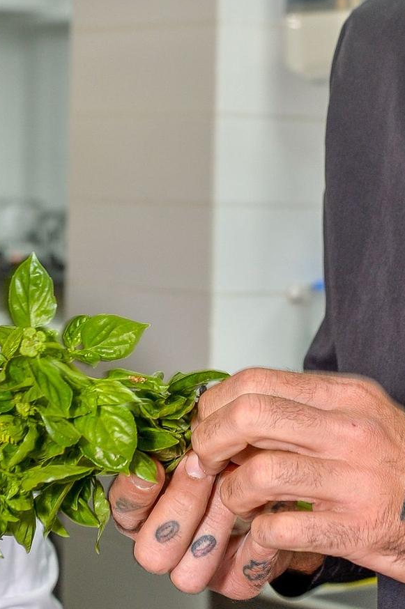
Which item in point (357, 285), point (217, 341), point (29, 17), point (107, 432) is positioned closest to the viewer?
point (107, 432)

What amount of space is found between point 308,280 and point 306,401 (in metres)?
1.42

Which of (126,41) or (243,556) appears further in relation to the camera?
(126,41)

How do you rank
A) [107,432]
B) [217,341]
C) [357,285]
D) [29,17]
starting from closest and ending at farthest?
[107,432]
[357,285]
[217,341]
[29,17]

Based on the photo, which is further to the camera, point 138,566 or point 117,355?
point 138,566

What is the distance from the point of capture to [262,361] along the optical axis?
7.39 feet

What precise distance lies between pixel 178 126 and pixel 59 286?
89cm

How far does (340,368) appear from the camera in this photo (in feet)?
4.05

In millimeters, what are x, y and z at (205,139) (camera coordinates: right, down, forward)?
(5, -243, 2174)

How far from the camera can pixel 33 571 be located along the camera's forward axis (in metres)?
1.36

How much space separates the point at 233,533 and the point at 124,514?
0.10m

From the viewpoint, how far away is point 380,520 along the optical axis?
847mm

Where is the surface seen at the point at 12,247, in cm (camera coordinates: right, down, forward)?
(-42, -13, 331)

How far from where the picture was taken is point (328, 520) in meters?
0.85

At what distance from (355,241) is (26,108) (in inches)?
83.5

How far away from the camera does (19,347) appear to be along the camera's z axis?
0.98 meters

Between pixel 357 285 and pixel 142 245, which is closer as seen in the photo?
pixel 357 285

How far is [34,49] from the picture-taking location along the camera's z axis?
320 cm

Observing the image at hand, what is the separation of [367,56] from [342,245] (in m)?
0.17

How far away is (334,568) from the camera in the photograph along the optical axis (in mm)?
1201

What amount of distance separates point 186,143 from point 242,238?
167mm

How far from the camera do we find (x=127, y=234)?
2336 mm

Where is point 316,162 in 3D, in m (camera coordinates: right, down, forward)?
(0.17, -0.22, 2.27)
